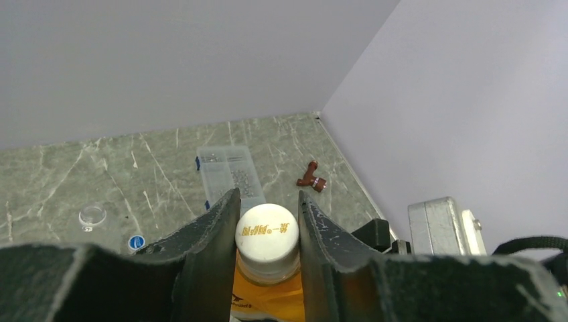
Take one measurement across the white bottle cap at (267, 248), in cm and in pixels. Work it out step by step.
Physical span ≈ 3.4 cm
Edges: (266, 204), (268, 282)
Span in pixels = √((268 − 266)² + (282 − 204)²) = 78 px
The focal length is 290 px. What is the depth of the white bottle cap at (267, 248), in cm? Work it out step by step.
Depth = focal length × physical span ÷ span in pixels = 290 × 3.4 ÷ 78 = 12.6 cm
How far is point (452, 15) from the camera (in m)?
0.675
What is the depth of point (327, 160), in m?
0.929
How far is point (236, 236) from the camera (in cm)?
12.3
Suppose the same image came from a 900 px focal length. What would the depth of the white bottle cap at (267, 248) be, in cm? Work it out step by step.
Depth = focal length × physical span ÷ span in pixels = 900 × 3.4 ÷ 78 = 39.2 cm
